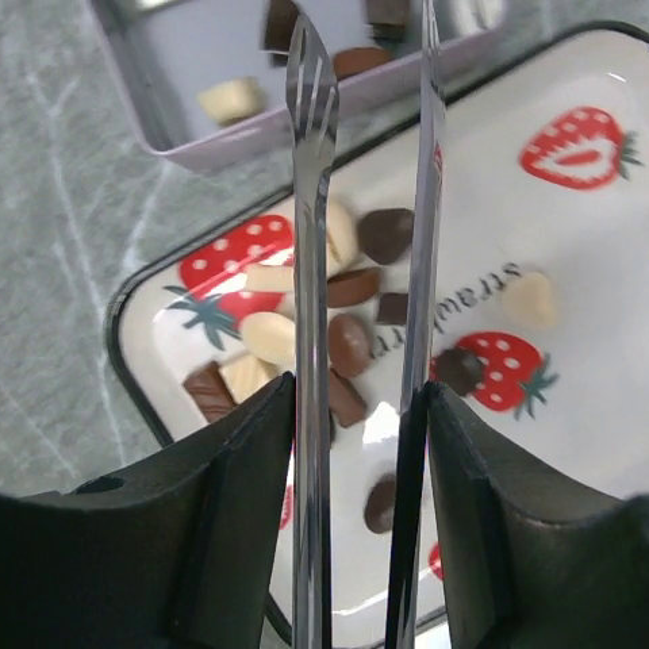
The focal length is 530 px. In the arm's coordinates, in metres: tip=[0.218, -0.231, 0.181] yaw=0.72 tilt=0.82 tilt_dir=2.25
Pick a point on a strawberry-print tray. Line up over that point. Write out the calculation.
Strawberry-print tray: pixel (580, 175)
Where the gripper would land: (361, 341)
Gap right in the picture ≈ 0.125 m
Gap up in the picture ≈ 0.098 m
Picture right, in the arm's axes = (cos(yaw), sin(yaw)) = (cos(0.72), sin(0.72)) = (0.752, 0.659)
Picture up, in the arm's axes = (-sin(yaw), cos(yaw)) = (-0.659, 0.752)
Move = gap right × picture right + gap up × picture up = 0.125 × (0.752, 0.659) + 0.098 × (-0.659, 0.752) = (0.029, 0.156) m
Target = tip + move = (0.218, -0.231) + (0.029, 0.156) = (0.247, -0.075) m
Length of the move = √(0.029² + 0.156²) = 0.159 m
Lined up to begin with (within 0.02 m)? 0.159 ≥ 0.02, so no
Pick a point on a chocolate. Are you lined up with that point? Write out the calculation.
Chocolate: pixel (204, 386)
Where the gripper would land: (361, 341)
Gap right in the picture ≈ -0.089 m
Gap up in the picture ≈ -0.027 m
Picture right, in the arm's axes = (cos(yaw), sin(yaw)) = (cos(0.72), sin(0.72)) = (0.752, 0.659)
Picture up, in the arm's axes = (-sin(yaw), cos(yaw)) = (-0.659, 0.752)
Move = gap right × picture right + gap up × picture up = -0.089 × (0.752, 0.659) + (-0.027) × (-0.659, 0.752) = (-0.049, -0.079) m
Target = tip + move = (0.218, -0.231) + (-0.049, -0.079) = (0.169, -0.310) m
Length of the move = √((-0.049)² + (-0.079)²) = 0.093 m
Lined up (within 0.02 m)? 0.093 ≥ 0.02, so no
